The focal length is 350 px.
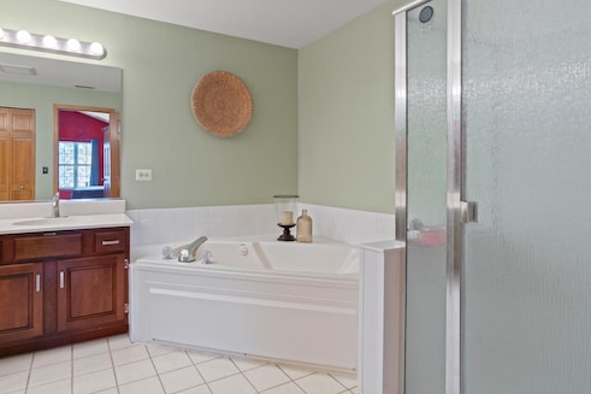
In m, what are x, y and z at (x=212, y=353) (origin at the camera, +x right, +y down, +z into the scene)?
(-0.57, 1.06, 2.38)

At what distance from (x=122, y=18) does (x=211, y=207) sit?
179cm

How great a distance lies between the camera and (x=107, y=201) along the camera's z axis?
2.76 meters

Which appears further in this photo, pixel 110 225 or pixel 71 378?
pixel 110 225

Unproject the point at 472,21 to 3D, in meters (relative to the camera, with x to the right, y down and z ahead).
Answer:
(0.71, -0.72, 1.46)

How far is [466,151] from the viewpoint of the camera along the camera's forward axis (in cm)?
150

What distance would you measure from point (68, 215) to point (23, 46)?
1296 millimetres

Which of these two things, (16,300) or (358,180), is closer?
(16,300)

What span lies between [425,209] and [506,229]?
0.35 metres

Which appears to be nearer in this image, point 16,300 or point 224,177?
point 16,300

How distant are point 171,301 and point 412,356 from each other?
1571 mm

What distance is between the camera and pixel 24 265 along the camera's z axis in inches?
83.4

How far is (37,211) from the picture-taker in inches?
99.0

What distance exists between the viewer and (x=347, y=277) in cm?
217

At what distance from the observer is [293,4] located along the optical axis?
266cm

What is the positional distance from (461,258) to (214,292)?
5.03ft

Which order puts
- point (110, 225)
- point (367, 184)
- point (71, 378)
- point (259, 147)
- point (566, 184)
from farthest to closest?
1. point (259, 147)
2. point (367, 184)
3. point (110, 225)
4. point (71, 378)
5. point (566, 184)

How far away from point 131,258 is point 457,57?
2487 millimetres

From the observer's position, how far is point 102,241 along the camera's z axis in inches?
93.3

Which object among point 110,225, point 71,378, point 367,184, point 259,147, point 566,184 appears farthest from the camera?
point 259,147

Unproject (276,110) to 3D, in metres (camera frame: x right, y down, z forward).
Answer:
(-0.21, -0.90, 3.58)

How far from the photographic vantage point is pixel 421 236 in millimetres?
1686

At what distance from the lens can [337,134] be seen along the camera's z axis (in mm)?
3205
